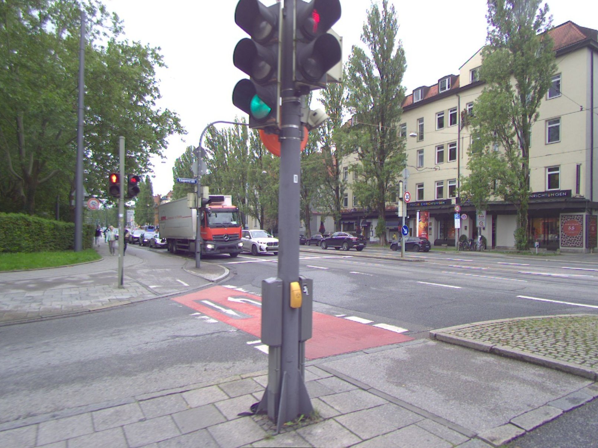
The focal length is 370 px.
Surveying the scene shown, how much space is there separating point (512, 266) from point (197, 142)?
1411 centimetres

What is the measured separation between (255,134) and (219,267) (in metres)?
11.5

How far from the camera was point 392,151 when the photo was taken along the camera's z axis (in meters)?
47.9

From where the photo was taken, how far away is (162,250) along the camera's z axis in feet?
81.8

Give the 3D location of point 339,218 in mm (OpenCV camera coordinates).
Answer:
(6847, -936, 62449)

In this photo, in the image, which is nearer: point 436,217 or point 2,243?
point 2,243

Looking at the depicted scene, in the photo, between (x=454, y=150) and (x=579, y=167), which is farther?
(x=454, y=150)

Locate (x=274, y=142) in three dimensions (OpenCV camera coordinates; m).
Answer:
(-0.19, -0.62, 2.89)

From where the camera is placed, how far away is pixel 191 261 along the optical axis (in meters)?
16.0

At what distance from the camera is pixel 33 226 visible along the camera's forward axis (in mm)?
17244

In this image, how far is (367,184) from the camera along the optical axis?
4584 centimetres

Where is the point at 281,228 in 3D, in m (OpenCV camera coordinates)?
(-0.13, 0.03, 2.79)

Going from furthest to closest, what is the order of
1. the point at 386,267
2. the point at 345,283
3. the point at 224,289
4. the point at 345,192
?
the point at 345,192, the point at 386,267, the point at 345,283, the point at 224,289

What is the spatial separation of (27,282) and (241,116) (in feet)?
31.1

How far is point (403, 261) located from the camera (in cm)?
1730

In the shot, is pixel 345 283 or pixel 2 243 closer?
pixel 345 283

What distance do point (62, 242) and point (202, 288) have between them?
14838 millimetres

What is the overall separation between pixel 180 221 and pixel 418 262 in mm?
14972

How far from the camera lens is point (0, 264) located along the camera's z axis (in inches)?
446

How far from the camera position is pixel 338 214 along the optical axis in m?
53.1

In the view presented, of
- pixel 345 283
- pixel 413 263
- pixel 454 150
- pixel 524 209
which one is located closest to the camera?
pixel 345 283

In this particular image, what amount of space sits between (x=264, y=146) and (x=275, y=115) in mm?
422

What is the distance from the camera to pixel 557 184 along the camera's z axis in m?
35.5
